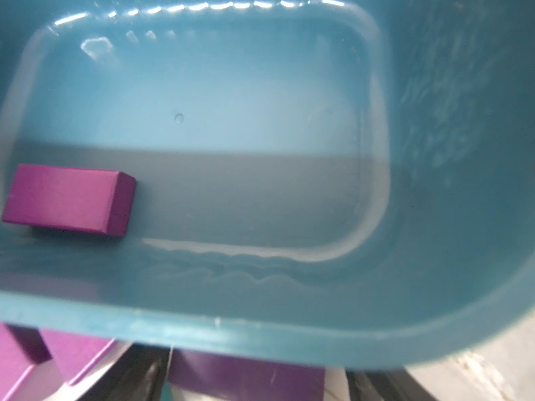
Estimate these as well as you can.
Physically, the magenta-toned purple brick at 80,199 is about 0.060 metres in length.
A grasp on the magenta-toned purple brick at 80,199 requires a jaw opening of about 0.028 metres.
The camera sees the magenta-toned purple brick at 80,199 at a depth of 0.108 metres.
